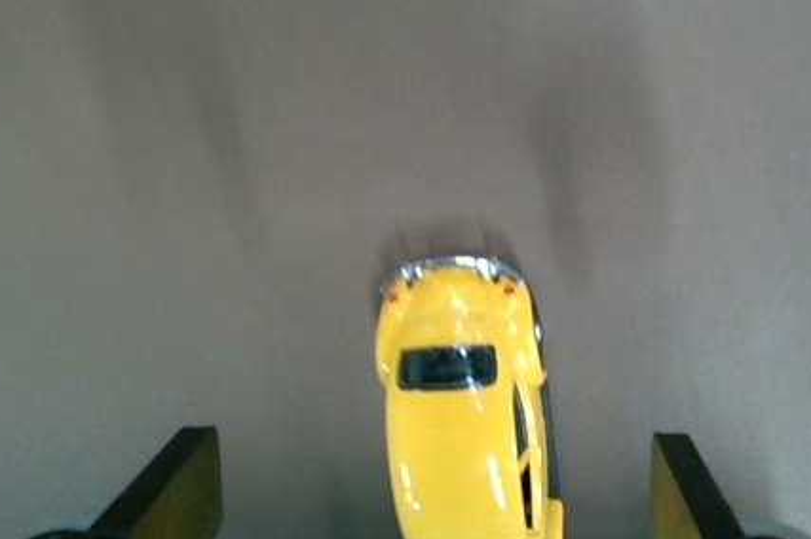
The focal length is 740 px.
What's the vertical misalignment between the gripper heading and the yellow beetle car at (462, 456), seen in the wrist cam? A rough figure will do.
Down by 0.01m.
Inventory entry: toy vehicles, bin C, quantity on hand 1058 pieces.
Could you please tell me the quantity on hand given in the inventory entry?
1058 pieces.
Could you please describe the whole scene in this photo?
A shiny yellow toy car with a dark rear window and a silver bumper sits on a plain grey-brown surface, partly cut off by the bottom edge. Two dark gripper fingers with yellowish inner faces reach in from the lower left and lower right, one on each side of it. Some soft, faint shadows fall across the otherwise empty surface.
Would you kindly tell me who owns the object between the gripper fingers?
Sorry, the photo can't show that.
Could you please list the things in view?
Yellow toy car, two gripper fingers, grey-brown surface.
